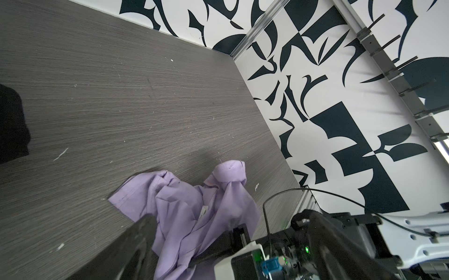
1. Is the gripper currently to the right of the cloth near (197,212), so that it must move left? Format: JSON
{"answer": true}
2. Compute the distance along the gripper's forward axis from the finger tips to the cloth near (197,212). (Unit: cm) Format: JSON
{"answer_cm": 13.1}
